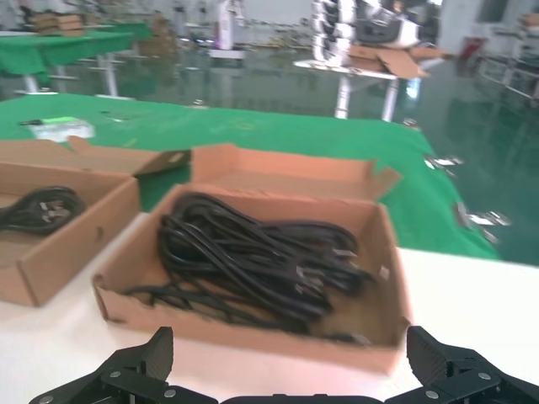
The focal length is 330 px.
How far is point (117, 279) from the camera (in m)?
0.283
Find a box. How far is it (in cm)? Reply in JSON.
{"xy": [270, 185], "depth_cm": 52.4}
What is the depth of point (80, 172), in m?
0.428
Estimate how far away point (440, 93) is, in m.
4.040
